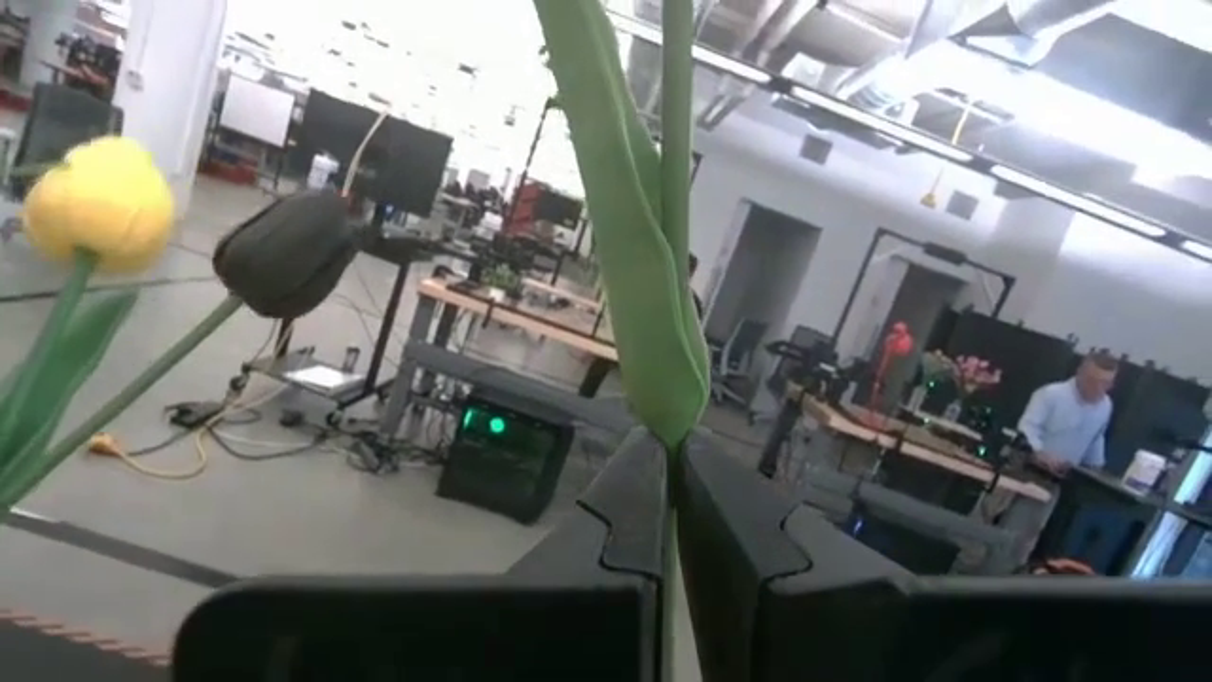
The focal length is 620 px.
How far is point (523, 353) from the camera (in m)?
3.057
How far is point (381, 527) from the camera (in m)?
2.313
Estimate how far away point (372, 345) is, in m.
3.523
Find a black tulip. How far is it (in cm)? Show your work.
Pixel: (285, 256)
Edge pixels: (263, 211), (321, 300)
Size in pixels = sqrt((321 - 263)**2 + (300 - 211)**2) = 106 px
Real size ~ 3.2 cm
Depth = focal length * real size / size in pixels = 620 * 3.2 / 106 = 18.7 cm
